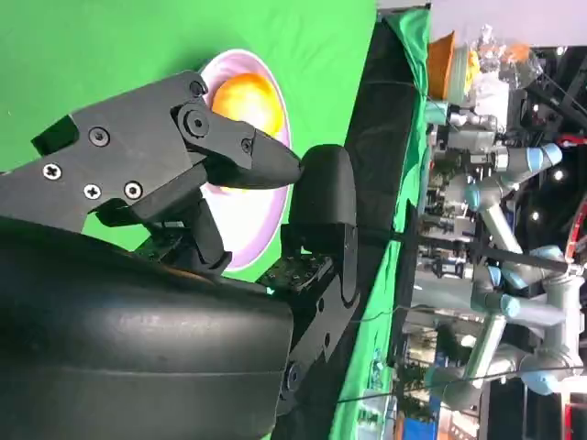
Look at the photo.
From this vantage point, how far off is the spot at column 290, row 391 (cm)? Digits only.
8.8
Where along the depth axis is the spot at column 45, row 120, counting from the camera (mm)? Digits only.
204
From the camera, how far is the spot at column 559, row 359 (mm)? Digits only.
1116
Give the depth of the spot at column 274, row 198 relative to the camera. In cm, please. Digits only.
42.8
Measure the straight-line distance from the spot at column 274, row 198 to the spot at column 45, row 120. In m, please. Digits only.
0.256
